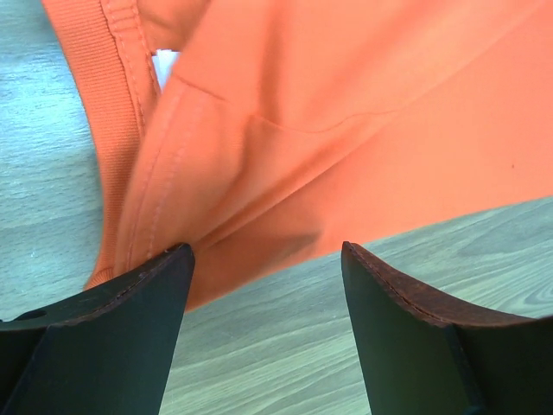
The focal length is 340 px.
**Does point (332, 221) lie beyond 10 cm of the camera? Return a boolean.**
True

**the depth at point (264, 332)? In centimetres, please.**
18.3 cm.

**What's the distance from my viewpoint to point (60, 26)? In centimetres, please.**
10.8 cm.

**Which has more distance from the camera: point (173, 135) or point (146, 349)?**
Point (173, 135).

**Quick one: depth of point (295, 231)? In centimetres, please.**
16.5 cm.

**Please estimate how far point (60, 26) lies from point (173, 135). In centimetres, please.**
4.8 cm.

